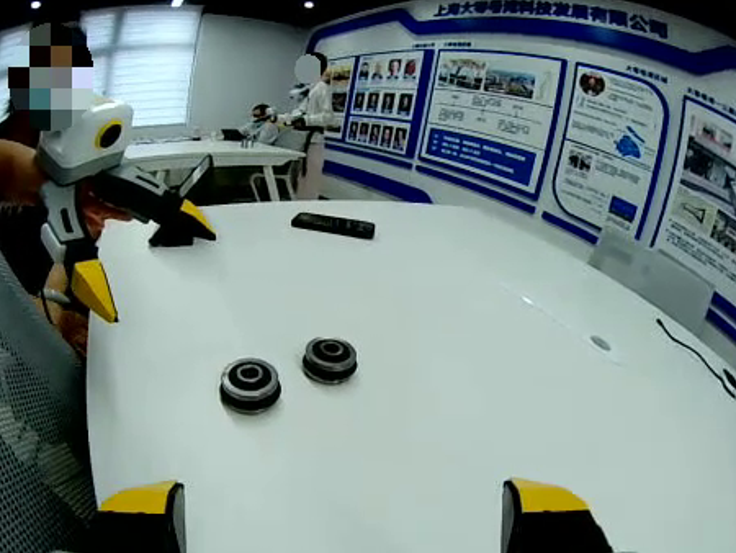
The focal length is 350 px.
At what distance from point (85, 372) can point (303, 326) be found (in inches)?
8.45

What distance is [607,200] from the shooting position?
1742 millimetres

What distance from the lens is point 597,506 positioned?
0.588ft

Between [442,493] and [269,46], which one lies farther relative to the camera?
[269,46]

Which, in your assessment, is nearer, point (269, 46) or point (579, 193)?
point (579, 193)

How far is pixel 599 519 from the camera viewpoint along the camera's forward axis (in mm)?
168

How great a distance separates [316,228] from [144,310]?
0.374m

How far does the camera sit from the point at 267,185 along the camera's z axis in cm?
210.2

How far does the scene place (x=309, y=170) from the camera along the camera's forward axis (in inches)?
86.74

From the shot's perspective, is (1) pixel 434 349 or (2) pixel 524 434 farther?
(1) pixel 434 349

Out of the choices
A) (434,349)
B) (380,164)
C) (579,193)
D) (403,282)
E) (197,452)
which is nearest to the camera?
(197,452)

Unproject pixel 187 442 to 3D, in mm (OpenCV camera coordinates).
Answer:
(-116, 104, 182)

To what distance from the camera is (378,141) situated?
319.6 cm

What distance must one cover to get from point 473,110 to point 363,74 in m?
1.412

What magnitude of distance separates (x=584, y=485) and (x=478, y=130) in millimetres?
2621

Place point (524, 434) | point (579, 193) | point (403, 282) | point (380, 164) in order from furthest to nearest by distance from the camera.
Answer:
point (380, 164), point (579, 193), point (403, 282), point (524, 434)

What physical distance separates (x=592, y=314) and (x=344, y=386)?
20.59 inches

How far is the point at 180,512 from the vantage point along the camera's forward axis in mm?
84

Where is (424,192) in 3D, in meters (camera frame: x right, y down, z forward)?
(0.490, -0.735, 2.920)

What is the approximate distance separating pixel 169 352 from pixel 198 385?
0.168 ft

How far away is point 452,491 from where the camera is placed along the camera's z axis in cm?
18.9

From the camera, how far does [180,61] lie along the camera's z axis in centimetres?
305.4

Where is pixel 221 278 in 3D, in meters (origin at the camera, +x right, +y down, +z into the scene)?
(-0.177, 0.000, 0.395)
